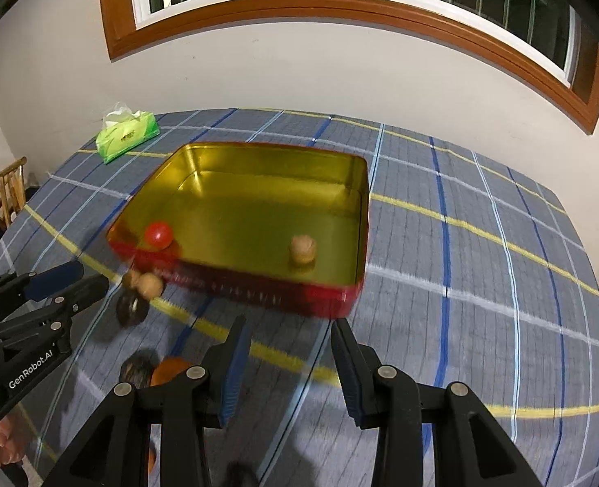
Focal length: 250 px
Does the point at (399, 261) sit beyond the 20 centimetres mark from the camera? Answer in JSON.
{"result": true}
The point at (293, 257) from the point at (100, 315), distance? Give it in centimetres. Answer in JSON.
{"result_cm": 20.7}
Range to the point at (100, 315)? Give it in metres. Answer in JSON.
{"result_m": 0.187}
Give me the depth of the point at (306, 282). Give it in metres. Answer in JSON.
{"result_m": 0.162}
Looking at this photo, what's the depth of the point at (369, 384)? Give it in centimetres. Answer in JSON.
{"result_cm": 7.0}
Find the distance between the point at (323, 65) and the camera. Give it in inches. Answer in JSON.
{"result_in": 19.2}
